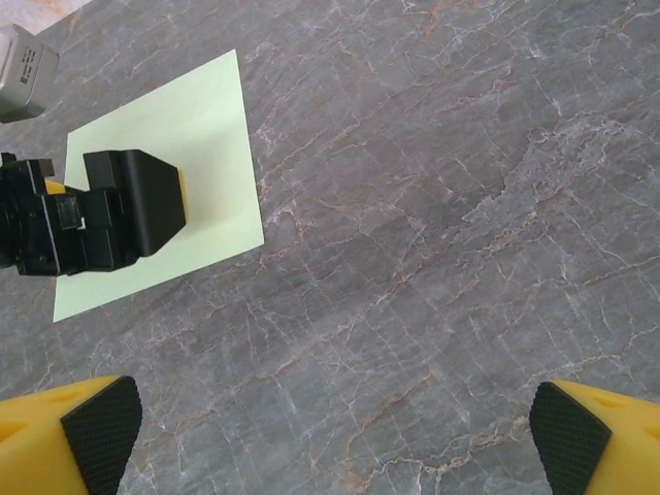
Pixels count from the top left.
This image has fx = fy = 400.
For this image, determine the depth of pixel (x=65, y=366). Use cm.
29.3 cm
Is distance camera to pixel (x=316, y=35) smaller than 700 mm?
yes
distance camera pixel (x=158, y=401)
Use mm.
257 mm
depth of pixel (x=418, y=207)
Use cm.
24.0 cm
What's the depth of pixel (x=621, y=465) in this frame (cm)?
6.5 cm
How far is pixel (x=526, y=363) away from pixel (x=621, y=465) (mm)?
138 mm
